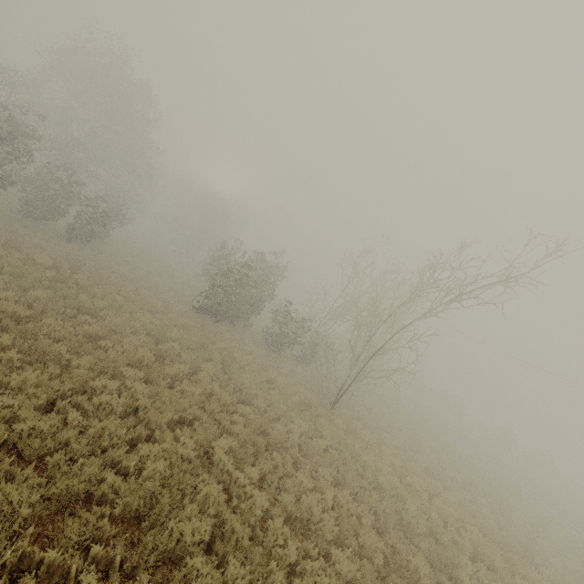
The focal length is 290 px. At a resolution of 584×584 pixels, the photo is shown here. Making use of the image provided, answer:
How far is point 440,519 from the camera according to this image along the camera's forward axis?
1025cm

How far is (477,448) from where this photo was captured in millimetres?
26438

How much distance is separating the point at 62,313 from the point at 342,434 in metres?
11.8

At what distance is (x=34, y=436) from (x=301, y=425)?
8154 mm

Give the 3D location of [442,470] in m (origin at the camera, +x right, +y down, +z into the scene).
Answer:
(7.68, 9.13, 14.94)

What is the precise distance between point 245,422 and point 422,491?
7652mm

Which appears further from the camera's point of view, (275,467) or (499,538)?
(499,538)

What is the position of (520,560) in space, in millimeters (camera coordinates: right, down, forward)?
(7981, 9383, 10195)

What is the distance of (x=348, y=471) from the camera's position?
9094mm

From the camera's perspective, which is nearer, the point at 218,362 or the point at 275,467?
the point at 275,467

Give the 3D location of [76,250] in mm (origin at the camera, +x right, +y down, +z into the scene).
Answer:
(-13661, -2628, 18484)

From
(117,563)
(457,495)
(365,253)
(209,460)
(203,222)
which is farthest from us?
(203,222)

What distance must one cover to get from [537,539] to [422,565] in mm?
10447

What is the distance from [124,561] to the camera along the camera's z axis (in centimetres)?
419

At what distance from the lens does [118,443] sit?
6422 millimetres

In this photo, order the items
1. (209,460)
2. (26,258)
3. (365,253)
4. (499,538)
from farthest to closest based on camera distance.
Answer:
1. (365,253)
2. (26,258)
3. (499,538)
4. (209,460)

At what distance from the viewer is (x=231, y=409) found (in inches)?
391

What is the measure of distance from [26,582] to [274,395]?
9.65 m

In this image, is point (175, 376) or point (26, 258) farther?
point (26, 258)

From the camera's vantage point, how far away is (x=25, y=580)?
139 inches

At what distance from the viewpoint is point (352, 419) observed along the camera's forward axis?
15664 mm
